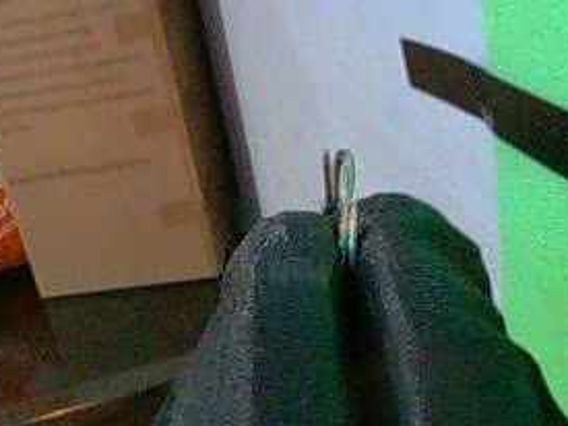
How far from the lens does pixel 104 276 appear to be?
26.71 inches

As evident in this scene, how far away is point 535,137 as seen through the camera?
0.209 meters

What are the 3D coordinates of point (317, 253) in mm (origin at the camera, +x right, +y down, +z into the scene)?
(3, 4, 83)

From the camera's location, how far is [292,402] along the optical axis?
0.063m

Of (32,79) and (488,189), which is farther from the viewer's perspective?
(32,79)

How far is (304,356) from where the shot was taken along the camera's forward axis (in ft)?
0.221

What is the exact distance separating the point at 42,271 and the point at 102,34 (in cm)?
20.9

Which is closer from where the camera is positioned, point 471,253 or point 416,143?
point 471,253

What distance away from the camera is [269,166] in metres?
0.585

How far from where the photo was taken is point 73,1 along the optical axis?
0.588 meters

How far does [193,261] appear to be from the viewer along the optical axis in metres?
0.666

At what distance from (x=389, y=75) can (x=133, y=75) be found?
0.342m

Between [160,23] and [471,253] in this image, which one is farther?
[160,23]

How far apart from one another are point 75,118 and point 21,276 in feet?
0.598

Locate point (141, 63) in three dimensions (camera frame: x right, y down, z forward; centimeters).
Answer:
(-10.4, -10.9, 60.2)

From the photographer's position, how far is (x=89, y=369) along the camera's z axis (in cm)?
60.9

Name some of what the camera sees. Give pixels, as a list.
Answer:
- thin silver key ring [337, 178]

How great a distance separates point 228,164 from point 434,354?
2.120 ft
